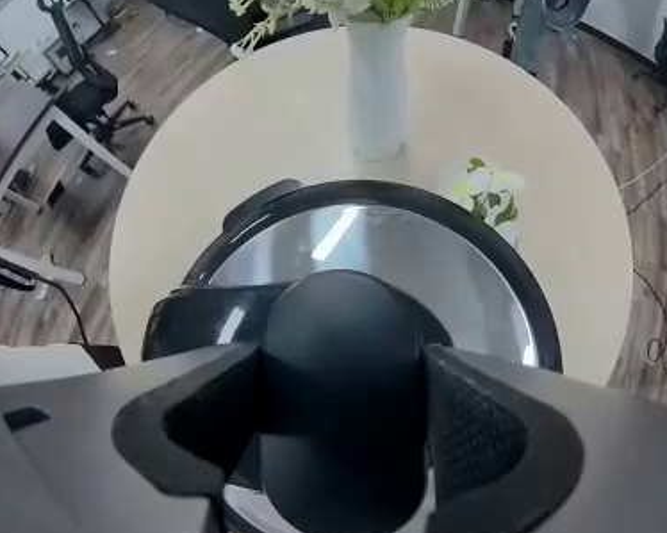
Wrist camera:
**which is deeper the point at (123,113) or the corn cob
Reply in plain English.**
I'd need a view that shows the corn cob, and this one doesn't.

